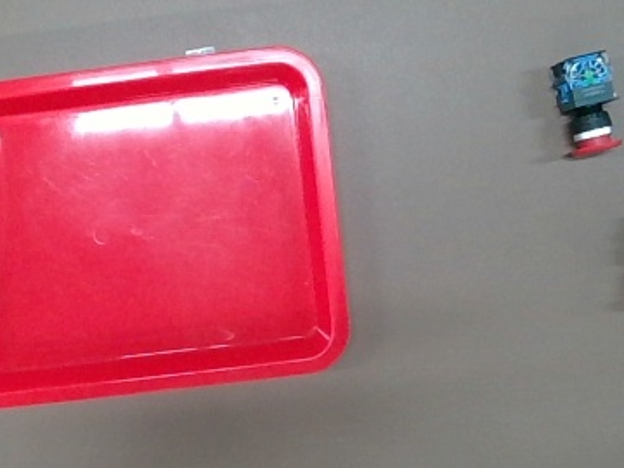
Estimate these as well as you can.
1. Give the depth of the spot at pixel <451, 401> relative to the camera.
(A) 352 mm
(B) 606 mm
B
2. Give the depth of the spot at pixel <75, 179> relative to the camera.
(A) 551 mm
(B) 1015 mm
A
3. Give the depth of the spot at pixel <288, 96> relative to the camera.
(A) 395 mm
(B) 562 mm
B
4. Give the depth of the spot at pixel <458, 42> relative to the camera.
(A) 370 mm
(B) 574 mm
B
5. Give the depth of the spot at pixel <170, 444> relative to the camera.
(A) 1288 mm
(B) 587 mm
B
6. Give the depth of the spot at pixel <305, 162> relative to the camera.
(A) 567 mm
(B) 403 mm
A
